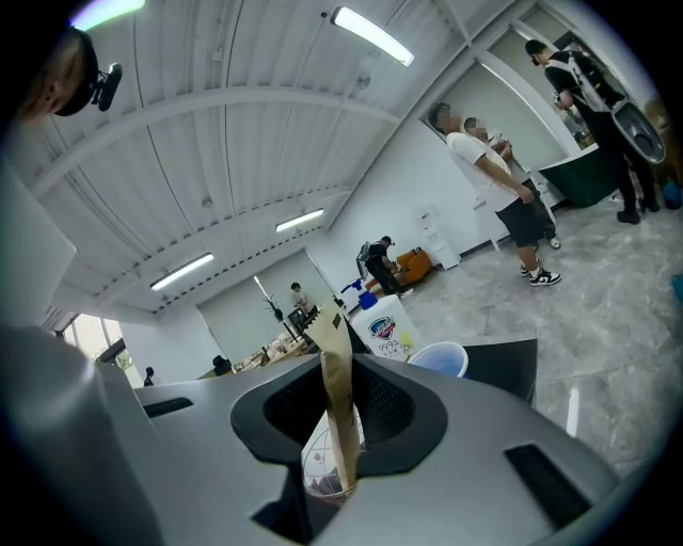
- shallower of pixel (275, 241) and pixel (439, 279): Pixel (439, 279)
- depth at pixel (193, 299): 3.07 m
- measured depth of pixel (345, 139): 2.26 m
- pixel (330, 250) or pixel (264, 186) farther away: Pixel (330, 250)
